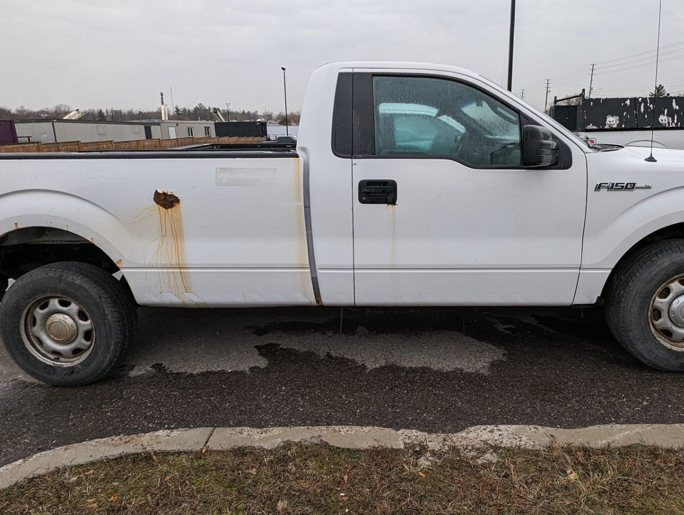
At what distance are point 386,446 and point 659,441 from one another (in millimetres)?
1339

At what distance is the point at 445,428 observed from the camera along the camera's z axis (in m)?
2.70

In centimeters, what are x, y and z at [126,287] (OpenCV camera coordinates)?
(-145, 19, 341)

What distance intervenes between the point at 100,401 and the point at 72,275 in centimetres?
81

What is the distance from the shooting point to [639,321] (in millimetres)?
3054

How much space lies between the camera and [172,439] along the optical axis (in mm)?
2613

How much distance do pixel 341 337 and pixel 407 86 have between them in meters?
2.01

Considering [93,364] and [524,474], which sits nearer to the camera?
[524,474]

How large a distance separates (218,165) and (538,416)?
7.82 ft

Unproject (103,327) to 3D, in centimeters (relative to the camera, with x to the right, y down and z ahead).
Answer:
(-151, 43, 322)

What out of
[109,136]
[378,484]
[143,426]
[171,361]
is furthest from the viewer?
[109,136]

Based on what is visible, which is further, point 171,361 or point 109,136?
point 109,136

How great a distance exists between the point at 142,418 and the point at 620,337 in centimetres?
302

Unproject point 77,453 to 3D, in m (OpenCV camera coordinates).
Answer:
(-1.28, 0.95, 2.54)

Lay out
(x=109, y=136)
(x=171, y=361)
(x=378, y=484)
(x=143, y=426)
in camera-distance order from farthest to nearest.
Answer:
(x=109, y=136) > (x=171, y=361) > (x=143, y=426) > (x=378, y=484)

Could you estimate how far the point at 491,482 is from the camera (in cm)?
220

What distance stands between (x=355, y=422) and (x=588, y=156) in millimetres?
2112

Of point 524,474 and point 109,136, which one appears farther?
point 109,136

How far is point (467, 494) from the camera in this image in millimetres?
2139

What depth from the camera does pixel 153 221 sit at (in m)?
3.05

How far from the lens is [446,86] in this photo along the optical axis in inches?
116

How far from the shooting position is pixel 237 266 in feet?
10.2

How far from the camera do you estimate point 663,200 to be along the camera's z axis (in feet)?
9.48
